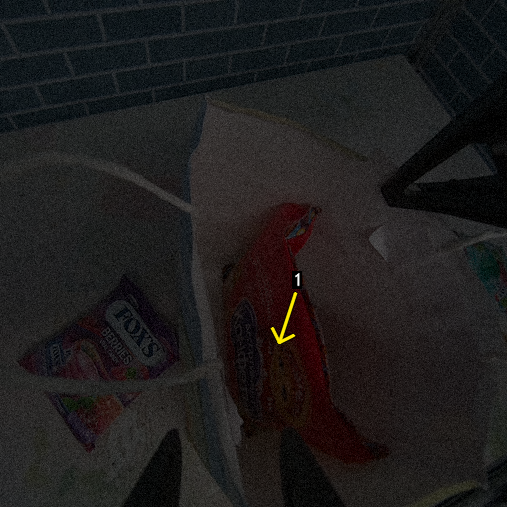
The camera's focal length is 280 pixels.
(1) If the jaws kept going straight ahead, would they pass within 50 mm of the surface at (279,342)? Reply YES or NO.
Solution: NO
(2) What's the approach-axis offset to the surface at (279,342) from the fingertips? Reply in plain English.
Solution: Estimated 124 mm.
